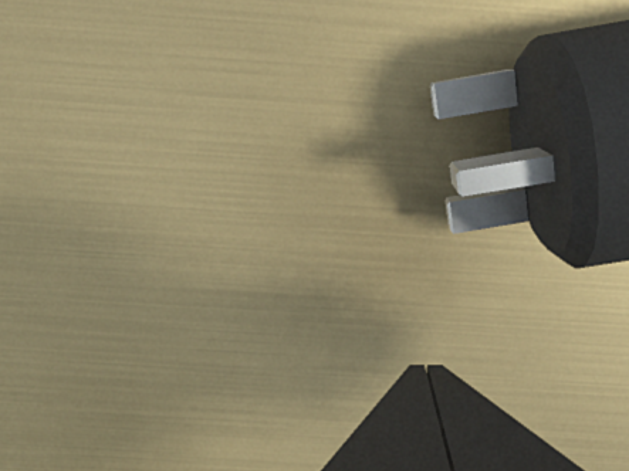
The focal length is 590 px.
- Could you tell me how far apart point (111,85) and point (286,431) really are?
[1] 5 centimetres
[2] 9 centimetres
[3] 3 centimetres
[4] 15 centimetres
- [2] 9 centimetres
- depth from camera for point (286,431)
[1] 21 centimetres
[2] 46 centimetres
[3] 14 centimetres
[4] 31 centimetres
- [3] 14 centimetres
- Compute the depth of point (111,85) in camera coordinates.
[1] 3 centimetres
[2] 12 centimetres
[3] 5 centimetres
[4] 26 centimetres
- [2] 12 centimetres
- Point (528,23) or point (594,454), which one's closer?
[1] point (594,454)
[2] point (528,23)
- [2] point (528,23)
